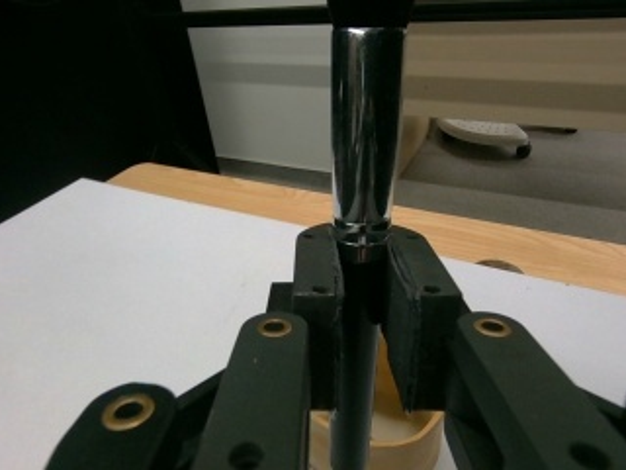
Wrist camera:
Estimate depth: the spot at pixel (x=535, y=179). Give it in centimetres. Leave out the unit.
161.2
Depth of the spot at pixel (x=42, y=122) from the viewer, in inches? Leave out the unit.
45.3
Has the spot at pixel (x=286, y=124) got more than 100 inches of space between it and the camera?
No
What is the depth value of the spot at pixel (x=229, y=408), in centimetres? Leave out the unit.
5.2
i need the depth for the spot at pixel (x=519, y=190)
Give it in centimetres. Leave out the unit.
155.9
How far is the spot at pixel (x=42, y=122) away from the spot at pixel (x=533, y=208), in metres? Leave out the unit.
1.544
